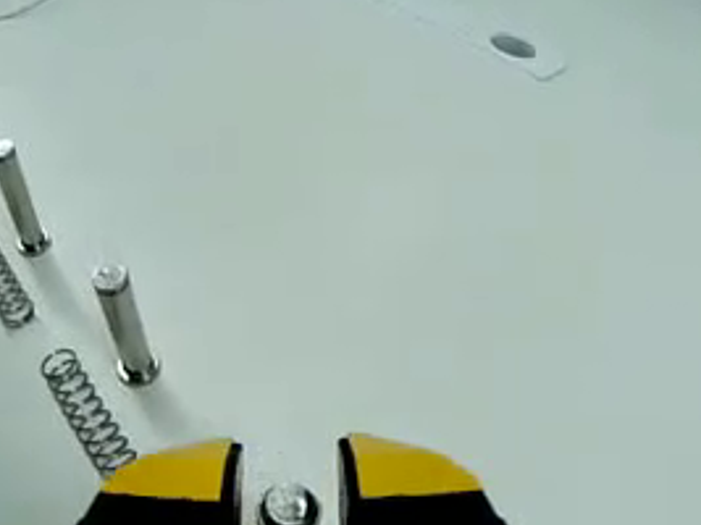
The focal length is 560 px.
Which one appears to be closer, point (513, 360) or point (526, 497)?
point (526, 497)

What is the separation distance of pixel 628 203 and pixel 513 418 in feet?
0.565

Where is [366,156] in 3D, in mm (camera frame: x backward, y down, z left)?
(-306, -59, -9)

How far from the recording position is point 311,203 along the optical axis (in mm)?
276

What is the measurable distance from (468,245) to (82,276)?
181mm

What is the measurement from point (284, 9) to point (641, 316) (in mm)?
359

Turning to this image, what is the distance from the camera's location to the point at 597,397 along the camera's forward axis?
218 millimetres

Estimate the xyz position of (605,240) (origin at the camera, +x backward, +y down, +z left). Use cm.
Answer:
(-28.4, -0.8, -14.0)

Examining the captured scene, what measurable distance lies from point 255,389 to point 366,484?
0.118 meters

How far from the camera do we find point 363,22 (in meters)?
0.427

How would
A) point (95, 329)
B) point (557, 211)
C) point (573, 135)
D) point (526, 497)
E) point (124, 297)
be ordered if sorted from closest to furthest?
1. point (124, 297)
2. point (526, 497)
3. point (95, 329)
4. point (557, 211)
5. point (573, 135)

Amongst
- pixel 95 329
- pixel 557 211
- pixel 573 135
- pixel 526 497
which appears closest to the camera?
pixel 526 497

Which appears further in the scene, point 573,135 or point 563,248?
point 573,135

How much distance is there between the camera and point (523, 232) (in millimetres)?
280

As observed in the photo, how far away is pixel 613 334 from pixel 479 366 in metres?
0.073

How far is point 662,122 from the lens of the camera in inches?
15.14

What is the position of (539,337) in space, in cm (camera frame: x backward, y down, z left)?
(-23.6, 3.5, -8.4)

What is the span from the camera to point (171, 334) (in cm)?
21.4

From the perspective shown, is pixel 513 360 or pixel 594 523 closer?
pixel 594 523

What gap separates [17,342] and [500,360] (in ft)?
0.656

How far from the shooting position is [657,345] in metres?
0.239

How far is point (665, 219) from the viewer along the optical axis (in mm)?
303

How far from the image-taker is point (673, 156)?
35.3 centimetres
